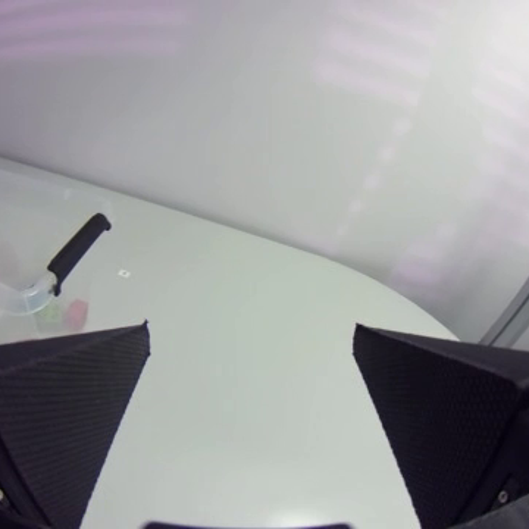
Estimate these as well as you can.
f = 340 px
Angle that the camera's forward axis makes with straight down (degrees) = 57
